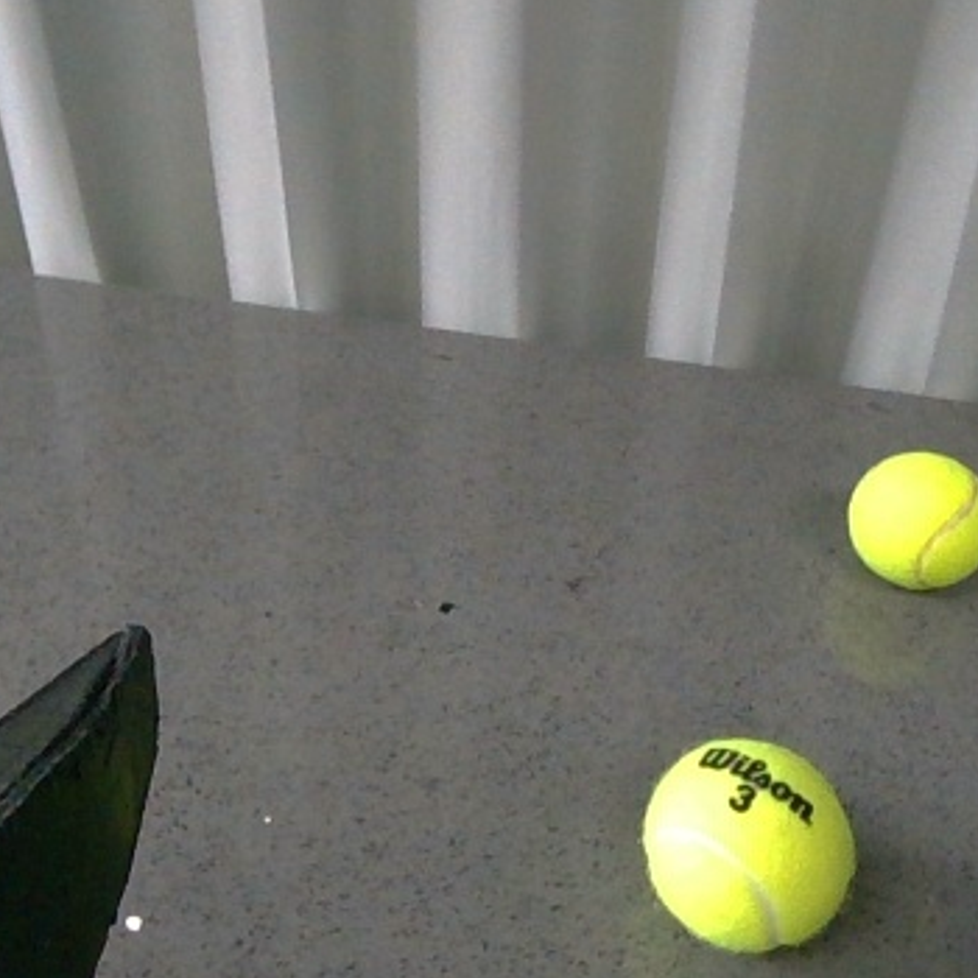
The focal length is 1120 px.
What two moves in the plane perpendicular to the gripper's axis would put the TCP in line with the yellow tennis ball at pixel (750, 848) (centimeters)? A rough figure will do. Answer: The gripper should go 7 centimeters to the right and 22 centimeters down.
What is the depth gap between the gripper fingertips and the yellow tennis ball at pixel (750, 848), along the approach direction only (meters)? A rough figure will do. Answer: Roughly 0.16 meters ahead of the tips.
